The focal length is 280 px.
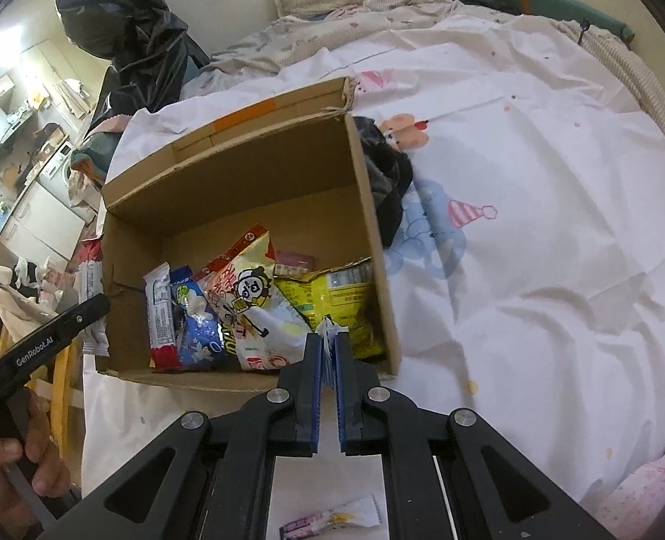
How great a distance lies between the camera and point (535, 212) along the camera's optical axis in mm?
217

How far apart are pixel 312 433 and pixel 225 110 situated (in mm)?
732

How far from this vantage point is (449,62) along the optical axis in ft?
1.29

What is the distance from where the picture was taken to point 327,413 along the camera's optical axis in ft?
0.68

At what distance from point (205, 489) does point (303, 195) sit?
0.895 feet

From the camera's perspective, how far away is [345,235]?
264 millimetres

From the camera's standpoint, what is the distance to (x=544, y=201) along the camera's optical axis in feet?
0.70

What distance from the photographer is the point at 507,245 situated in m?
0.22

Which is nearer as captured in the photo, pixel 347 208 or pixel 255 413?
pixel 255 413

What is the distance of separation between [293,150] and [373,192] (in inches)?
3.55

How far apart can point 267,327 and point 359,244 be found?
0.13 m

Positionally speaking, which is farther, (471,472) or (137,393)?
(137,393)

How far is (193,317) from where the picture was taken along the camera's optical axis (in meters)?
0.22

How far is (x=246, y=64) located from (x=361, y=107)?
602mm

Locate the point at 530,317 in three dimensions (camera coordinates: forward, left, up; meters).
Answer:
(0.189, -0.167, -0.040)

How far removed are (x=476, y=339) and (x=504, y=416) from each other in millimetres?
69

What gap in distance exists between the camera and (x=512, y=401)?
0.535 ft

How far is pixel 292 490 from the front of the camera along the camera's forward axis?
17.9 cm

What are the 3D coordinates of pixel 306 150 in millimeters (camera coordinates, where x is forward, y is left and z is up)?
(215, 21, 99)

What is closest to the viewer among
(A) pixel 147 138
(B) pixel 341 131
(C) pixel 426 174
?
(B) pixel 341 131

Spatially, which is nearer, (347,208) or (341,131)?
(341,131)

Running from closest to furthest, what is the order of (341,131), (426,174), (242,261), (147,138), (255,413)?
(255,413) → (242,261) → (341,131) → (426,174) → (147,138)

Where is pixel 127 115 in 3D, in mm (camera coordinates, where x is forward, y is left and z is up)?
(474, 514, 391)
